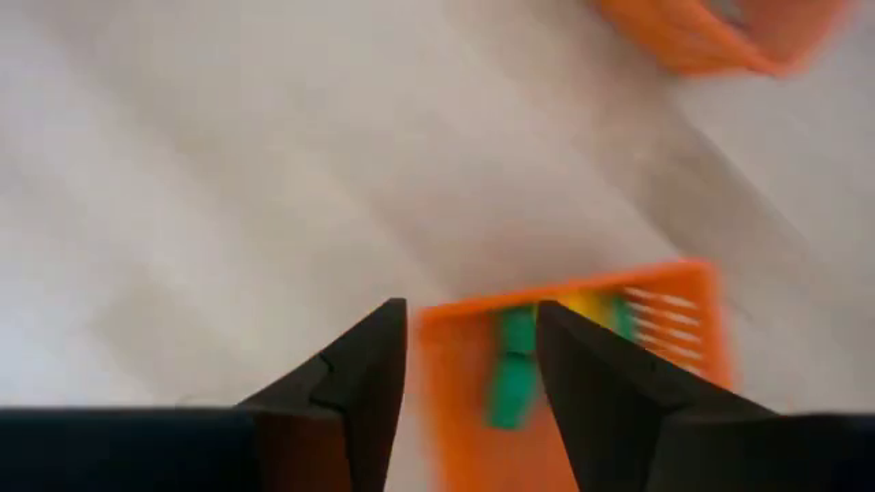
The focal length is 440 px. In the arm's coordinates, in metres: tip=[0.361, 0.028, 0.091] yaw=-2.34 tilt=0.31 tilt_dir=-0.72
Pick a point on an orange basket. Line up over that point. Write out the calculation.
Orange basket: at (494, 459)
Where the gripper would land: (460, 273)
Gap right in the picture ≈ 0.017 m
Gap up in the picture ≈ -0.091 m
Picture right, in the arm's axes = (cos(yaw), sin(yaw)) = (cos(-2.34), sin(-2.34)) = (-0.696, -0.718)
Picture up, in the arm's axes = (-sin(yaw), cos(yaw)) = (0.718, -0.696)
Move = gap right × picture right + gap up × picture up = 0.017 × (-0.696, -0.718) + (-0.091) × (0.718, -0.696) = (-0.077, 0.051) m
Goal = tip + move = (0.361, 0.028) + (-0.077, 0.051) = (0.284, 0.079) m
Distance to move = √((-0.077)² + 0.051²) = 0.092 m
Lined up already (within 0.02 m)? 0.092 ≥ 0.02, so no
